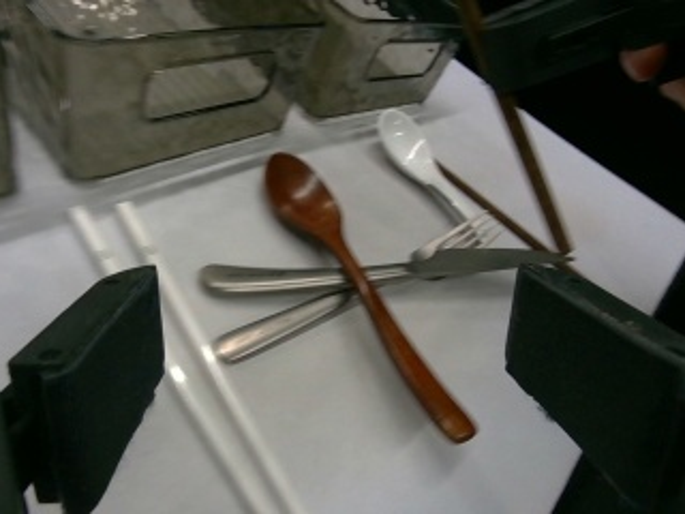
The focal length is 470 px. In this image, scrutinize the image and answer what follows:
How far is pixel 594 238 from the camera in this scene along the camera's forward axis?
15.50 inches

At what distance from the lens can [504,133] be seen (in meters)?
0.457

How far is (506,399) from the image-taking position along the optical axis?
0.244 metres

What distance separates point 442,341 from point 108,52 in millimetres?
207

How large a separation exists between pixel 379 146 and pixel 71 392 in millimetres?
320

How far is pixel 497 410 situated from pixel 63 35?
0.828 ft

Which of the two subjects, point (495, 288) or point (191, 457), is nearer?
point (191, 457)

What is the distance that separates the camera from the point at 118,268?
0.652 feet

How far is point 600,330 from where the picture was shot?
7.8cm

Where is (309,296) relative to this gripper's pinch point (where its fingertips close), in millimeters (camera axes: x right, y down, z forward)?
(-16, 12, 120)

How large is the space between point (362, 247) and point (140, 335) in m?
0.199

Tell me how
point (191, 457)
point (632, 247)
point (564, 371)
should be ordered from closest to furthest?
point (564, 371), point (191, 457), point (632, 247)

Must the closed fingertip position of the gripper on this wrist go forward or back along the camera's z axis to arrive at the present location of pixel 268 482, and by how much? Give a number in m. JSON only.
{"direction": "forward", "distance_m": 0.055}

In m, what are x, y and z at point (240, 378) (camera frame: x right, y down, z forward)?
(-0.043, 0.051, 0.191)

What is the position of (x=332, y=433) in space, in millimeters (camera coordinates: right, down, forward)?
(-4, 73, 192)

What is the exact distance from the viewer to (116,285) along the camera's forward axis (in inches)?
3.24

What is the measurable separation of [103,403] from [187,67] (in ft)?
0.610

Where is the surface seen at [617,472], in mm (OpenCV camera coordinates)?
(43, 34, 77)

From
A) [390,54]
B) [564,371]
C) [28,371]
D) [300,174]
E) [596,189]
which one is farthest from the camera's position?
[596,189]

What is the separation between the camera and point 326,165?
313mm

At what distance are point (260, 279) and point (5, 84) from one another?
128mm

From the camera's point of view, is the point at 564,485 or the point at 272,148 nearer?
the point at 564,485

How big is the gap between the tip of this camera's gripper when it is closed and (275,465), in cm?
9.6

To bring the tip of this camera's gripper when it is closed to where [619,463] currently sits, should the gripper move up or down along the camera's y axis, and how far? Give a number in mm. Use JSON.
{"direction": "down", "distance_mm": 25}

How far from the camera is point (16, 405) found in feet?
0.194

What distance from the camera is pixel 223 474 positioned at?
0.165 metres

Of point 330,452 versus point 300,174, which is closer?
point 330,452
